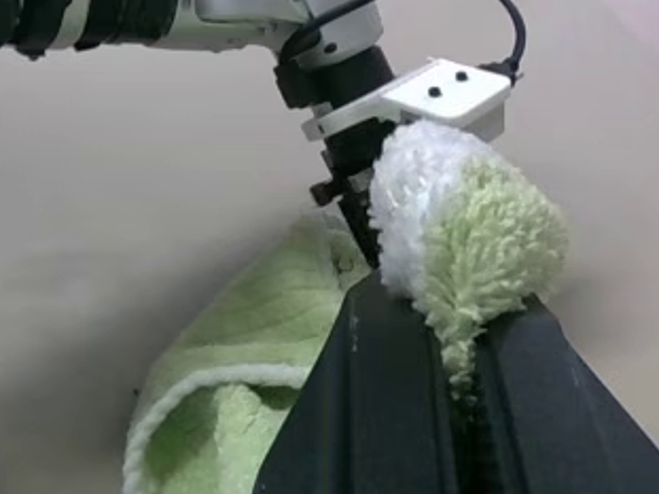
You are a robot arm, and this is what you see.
Prompt: What's the depth of the point at x=9, y=247 in this frame? No need to be exact.
Response: 45cm

Prompt: Camera-to-towel @ x=467, y=225 range? No need to be exact.
Response: 8cm

Prompt: What distance separates the point at x=280, y=232 from the camera? No need to be exact.
Response: 46cm

Prompt: Out of the point at x=524, y=240 and the point at x=348, y=45, which is closer in?
Response: the point at x=524, y=240

Prompt: is the point at x=657, y=312 behind the point at x=528, y=365 depth-wise
Response: yes

